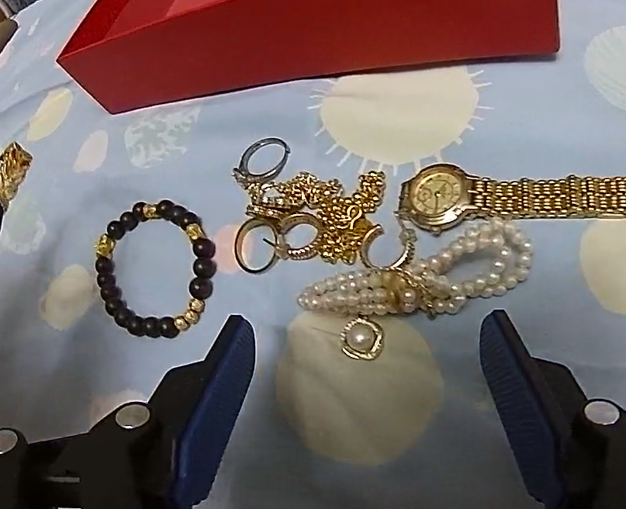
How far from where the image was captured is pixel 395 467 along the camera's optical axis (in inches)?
4.80

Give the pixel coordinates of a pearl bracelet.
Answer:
(480, 259)

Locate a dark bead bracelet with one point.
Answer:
(206, 251)

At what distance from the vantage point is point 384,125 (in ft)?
0.559

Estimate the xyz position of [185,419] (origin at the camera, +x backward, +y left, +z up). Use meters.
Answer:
(-0.080, 0.023, -0.030)

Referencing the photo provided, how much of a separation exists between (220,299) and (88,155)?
140 millimetres

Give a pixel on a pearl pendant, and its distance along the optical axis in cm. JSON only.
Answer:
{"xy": [364, 338], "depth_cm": 14.1}

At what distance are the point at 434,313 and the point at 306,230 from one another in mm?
55

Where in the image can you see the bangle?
(12, 164)

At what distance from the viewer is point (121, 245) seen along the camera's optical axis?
0.667 ft

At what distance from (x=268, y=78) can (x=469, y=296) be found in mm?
130

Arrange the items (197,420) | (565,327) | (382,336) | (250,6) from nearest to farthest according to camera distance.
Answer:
(197,420) < (565,327) < (382,336) < (250,6)

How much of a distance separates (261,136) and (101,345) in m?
0.111

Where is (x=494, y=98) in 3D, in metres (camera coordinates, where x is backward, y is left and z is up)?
(-0.157, -0.065, 0.056)

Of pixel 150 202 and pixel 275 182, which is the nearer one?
pixel 275 182

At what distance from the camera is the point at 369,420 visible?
130mm

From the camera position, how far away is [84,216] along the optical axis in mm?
223

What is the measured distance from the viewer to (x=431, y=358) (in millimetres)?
131

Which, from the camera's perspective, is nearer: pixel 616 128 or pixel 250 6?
pixel 616 128

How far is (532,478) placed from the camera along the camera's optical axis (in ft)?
0.228

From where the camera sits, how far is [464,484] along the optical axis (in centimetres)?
11.2

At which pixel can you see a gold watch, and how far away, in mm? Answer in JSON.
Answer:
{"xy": [437, 195], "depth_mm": 147}
